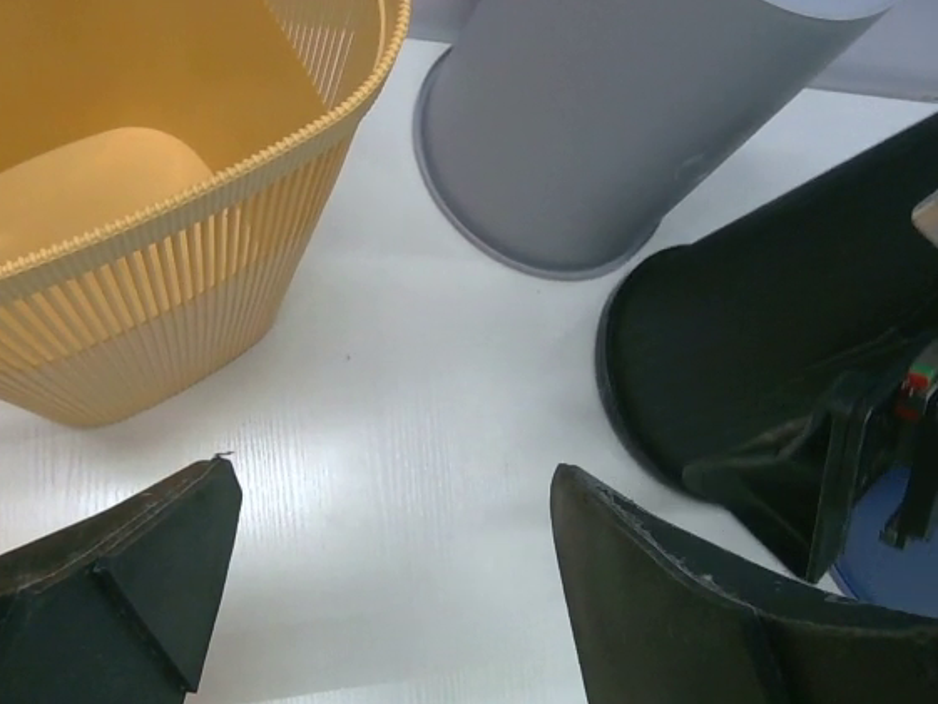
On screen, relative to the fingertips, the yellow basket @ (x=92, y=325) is higher.
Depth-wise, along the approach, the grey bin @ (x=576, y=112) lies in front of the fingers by 31.6 centimeters.
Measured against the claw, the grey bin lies right.
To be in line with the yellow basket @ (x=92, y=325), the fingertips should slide 11.5 centimeters left.
